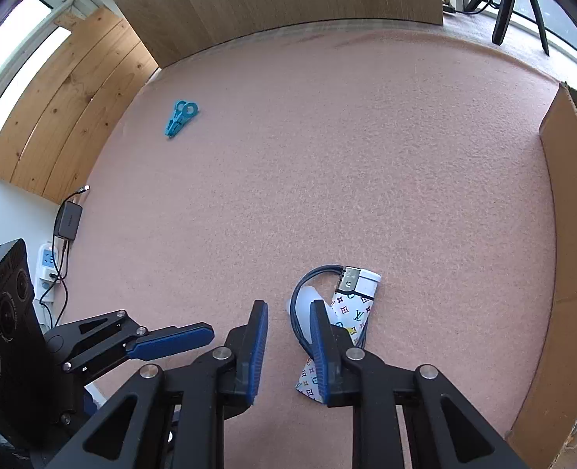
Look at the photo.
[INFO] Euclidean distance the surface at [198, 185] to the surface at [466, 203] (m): 0.218
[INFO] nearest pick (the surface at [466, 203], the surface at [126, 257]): surface at [466, 203]
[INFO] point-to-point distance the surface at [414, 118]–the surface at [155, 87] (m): 0.465
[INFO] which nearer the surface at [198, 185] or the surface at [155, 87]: surface at [198, 185]
